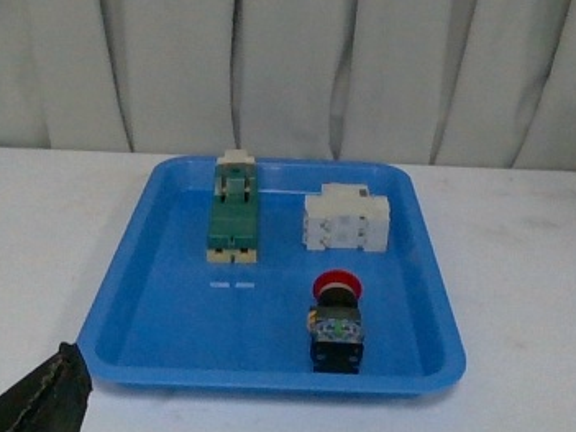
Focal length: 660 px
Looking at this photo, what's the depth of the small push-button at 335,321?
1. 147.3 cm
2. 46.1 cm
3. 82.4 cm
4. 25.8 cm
2.
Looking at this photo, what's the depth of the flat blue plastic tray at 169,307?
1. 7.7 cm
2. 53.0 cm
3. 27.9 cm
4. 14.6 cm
2.
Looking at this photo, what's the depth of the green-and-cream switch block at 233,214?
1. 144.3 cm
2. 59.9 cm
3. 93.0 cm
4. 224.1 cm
2.
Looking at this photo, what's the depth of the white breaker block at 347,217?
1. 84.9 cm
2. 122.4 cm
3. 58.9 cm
3.
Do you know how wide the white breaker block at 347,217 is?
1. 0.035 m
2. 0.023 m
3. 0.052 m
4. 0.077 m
4.
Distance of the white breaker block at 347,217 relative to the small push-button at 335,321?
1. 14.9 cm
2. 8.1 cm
1.
